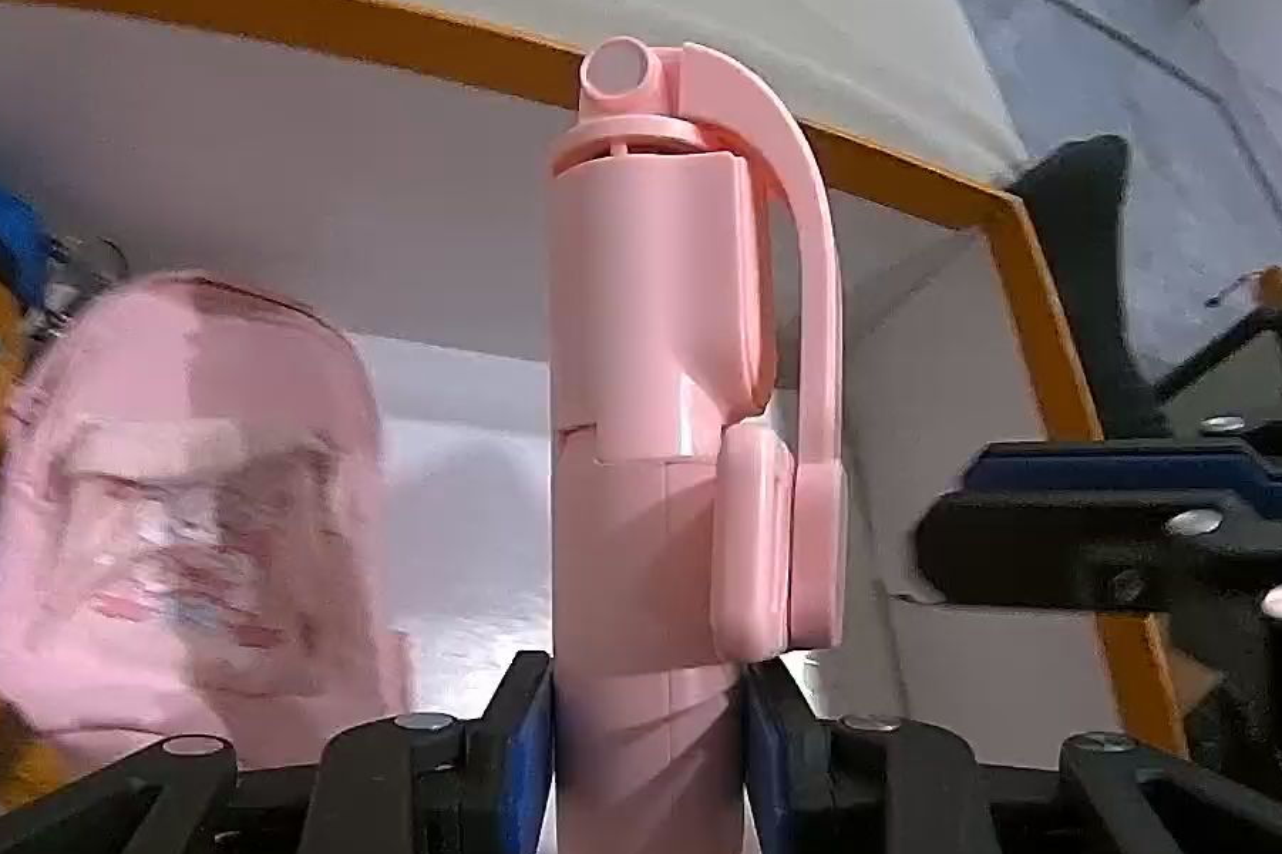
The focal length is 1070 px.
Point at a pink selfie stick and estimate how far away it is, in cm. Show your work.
Pixel: (700, 543)
Edges: (553, 504), (843, 502)
Apparent size = sqrt((843 - 553)**2 + (504 - 502)**2) = 290 px
Actual size ~ 3.7 cm
Distance = focal length * actual size / apparent size = 1070 * 3.7 / 290 = 13.7 cm
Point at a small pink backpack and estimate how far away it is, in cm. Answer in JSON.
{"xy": [178, 568], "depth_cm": 20.6}
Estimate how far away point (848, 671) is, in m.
0.29
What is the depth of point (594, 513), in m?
0.13
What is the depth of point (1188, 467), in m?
0.14
